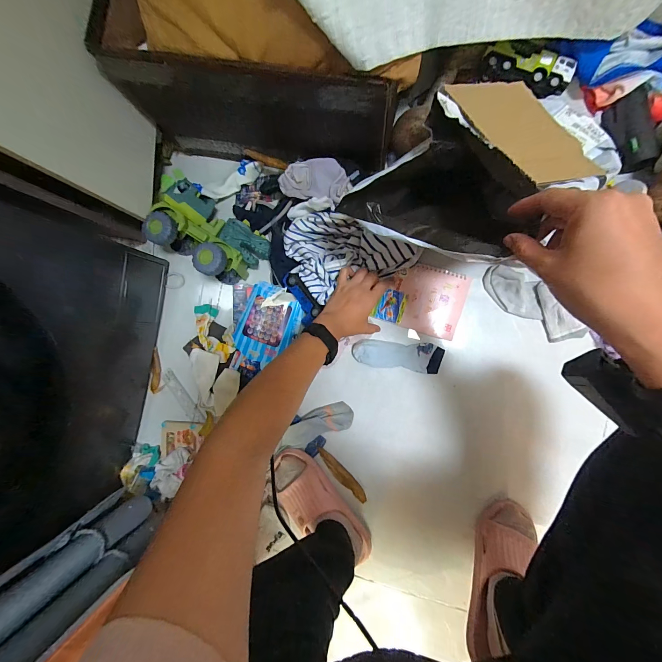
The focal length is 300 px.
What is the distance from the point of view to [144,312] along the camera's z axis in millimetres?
604

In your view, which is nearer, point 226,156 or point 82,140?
point 82,140

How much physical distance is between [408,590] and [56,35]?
108.1 cm

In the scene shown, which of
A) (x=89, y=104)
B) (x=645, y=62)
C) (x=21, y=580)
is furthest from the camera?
(x=645, y=62)

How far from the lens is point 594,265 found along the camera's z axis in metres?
0.20

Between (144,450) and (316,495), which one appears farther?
(144,450)

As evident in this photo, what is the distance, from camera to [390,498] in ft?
2.02

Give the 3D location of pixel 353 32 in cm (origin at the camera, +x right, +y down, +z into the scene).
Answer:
(2.5, -32.6, 32.1)

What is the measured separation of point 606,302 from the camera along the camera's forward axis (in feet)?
0.63

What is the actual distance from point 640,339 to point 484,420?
1.460 ft

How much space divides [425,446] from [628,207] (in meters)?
0.52

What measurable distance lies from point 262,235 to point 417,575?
2.489ft

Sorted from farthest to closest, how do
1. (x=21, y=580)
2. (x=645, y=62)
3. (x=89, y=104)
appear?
(x=645, y=62) > (x=89, y=104) > (x=21, y=580)

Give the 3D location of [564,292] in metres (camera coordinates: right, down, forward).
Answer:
(0.169, -0.028, 0.214)

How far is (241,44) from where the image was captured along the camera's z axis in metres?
0.38

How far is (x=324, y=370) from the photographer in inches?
24.00

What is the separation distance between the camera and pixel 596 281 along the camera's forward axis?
0.642ft

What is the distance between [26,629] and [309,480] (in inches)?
15.69

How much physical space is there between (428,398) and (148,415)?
1.998 feet

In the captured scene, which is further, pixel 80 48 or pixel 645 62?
pixel 645 62

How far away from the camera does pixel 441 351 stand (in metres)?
0.58

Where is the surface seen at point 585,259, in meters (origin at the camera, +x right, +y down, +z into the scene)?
(0.171, -0.048, 0.199)

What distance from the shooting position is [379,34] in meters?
0.32
